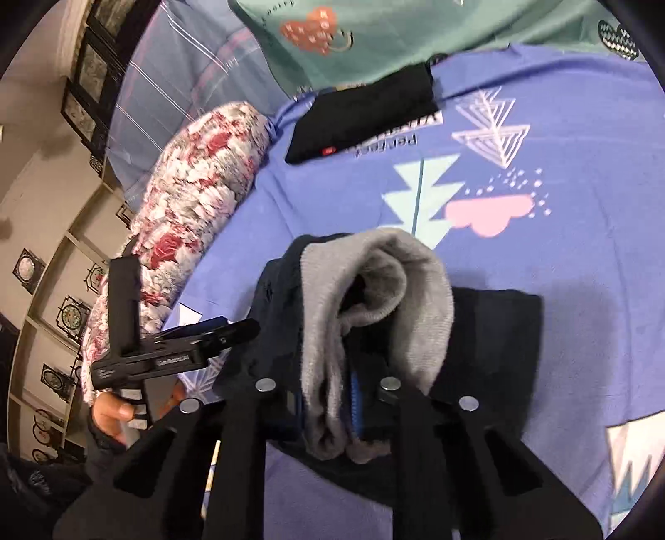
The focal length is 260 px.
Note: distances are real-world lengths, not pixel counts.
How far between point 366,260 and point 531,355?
0.390 ft

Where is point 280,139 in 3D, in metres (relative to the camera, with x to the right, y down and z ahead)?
(-0.125, -0.339, 0.587)

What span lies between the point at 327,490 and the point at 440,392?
0.347ft

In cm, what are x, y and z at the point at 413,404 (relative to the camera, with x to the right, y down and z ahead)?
(2.6, 4.1, 6.9)

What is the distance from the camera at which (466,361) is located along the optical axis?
0.416 ft

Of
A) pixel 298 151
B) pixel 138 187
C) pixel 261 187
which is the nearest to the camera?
pixel 298 151

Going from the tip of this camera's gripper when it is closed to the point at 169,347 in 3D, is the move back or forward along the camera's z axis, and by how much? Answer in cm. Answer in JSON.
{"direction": "forward", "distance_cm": 2.6}

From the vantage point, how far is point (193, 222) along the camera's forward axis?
45.7 centimetres

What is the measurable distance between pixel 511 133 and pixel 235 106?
593 millimetres

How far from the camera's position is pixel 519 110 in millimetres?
210

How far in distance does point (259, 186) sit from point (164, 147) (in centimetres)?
76.0

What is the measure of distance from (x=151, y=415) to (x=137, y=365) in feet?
0.225

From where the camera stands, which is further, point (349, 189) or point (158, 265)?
point (158, 265)

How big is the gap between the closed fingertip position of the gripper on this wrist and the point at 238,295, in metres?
0.262

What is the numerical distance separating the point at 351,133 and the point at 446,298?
0.329m

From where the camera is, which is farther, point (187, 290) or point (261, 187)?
point (261, 187)

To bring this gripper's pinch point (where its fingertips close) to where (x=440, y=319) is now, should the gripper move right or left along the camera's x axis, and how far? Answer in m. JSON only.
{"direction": "right", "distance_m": 0.046}

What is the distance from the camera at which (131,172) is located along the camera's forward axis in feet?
3.313

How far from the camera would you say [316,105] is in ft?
1.475

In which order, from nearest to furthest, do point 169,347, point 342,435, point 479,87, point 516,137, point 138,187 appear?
1. point 342,435
2. point 169,347
3. point 516,137
4. point 479,87
5. point 138,187

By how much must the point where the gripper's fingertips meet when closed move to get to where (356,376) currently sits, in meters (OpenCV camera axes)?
(0.009, 0.001, -0.043)

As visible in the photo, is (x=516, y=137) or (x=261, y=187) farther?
(x=261, y=187)

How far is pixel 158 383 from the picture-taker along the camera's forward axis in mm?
181

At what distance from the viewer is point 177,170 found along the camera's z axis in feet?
1.721

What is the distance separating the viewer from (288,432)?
2.63 inches

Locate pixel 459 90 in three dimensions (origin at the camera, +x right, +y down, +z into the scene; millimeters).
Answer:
(205, -285, 290)

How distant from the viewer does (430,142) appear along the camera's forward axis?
281 mm
